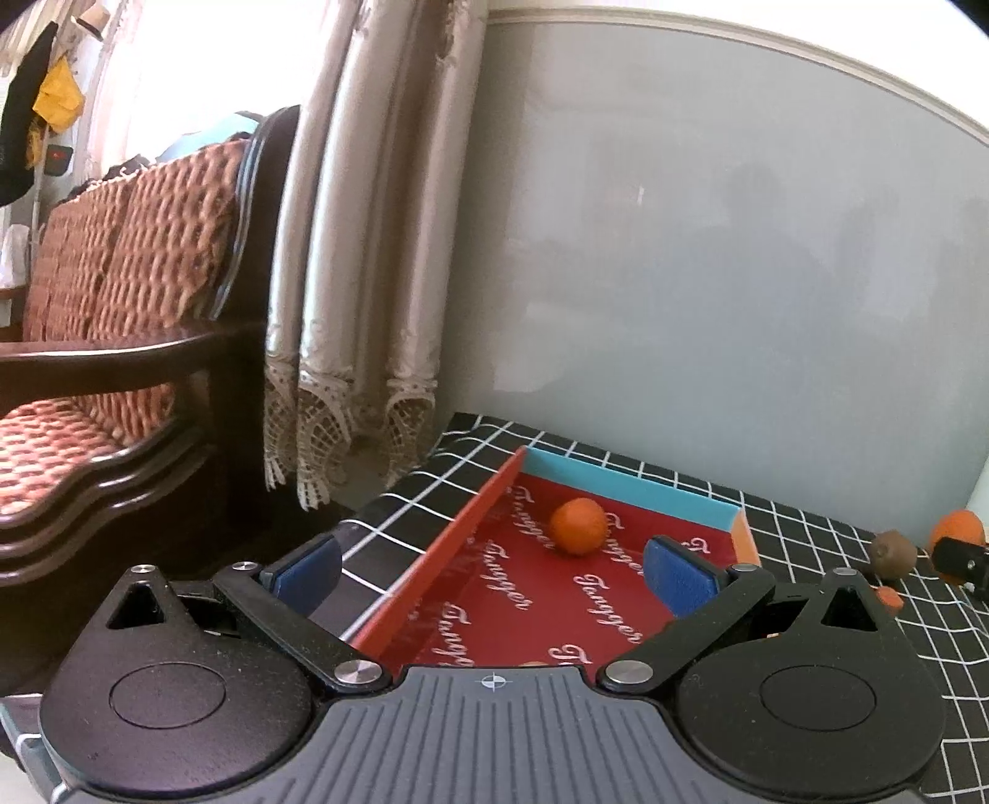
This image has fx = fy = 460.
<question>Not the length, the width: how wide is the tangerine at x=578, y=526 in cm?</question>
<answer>~4.1 cm</answer>
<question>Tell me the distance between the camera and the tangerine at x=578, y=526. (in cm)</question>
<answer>~29.4 cm</answer>
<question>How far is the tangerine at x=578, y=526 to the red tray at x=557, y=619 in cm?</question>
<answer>~6.7 cm</answer>
